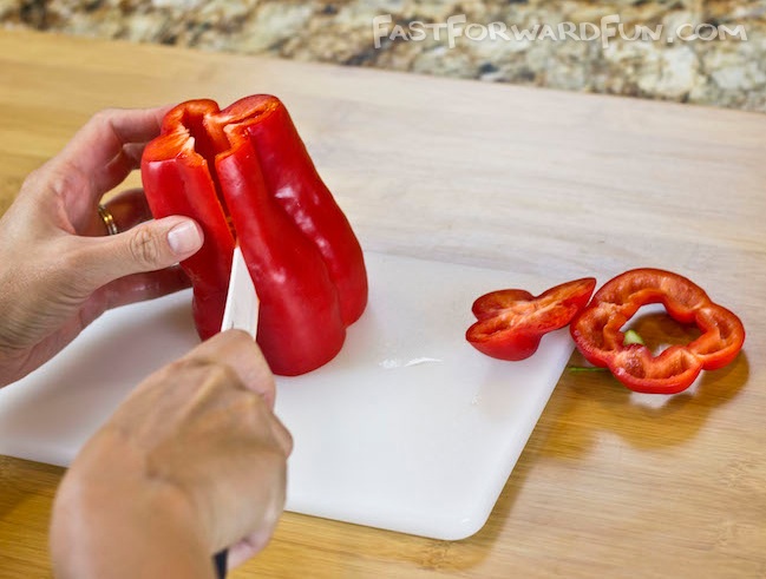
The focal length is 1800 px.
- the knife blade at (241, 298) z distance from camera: 0.714 m.
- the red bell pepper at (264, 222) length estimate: 0.124 m.
